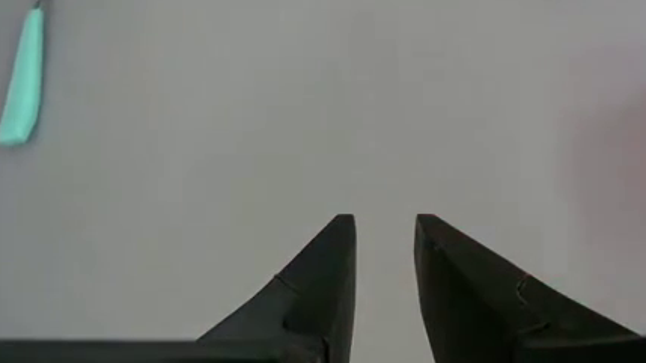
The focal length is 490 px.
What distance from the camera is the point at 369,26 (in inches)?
12.54

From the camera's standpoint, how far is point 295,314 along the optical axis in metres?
0.065

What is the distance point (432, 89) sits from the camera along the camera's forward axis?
293 mm

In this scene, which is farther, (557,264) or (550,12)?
(550,12)

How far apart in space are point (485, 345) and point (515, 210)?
8.10 inches

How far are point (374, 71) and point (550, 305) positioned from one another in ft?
0.831

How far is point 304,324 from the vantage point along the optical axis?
0.062 metres

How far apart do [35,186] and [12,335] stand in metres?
0.088

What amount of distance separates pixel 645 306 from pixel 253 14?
11.48 inches

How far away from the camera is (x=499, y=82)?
288 mm

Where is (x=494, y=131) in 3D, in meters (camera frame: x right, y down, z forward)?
(0.100, -0.029, 0.277)

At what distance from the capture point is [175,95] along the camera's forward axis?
321 mm

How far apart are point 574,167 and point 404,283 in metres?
0.114

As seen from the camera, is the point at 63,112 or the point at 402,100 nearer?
the point at 402,100

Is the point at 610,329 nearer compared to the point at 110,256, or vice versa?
the point at 610,329

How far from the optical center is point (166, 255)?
28.0 cm

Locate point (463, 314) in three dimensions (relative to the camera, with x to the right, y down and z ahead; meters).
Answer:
(0.022, 0.021, 0.078)

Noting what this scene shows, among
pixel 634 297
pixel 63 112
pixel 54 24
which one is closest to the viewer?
pixel 634 297

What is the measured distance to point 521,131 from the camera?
274 millimetres

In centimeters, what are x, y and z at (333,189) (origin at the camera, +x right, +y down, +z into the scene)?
(0.6, 0.4, 28.0)

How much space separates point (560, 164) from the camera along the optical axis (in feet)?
0.865

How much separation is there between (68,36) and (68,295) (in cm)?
19.0

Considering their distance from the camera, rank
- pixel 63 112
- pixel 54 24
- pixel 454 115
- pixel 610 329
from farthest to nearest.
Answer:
pixel 54 24, pixel 63 112, pixel 454 115, pixel 610 329
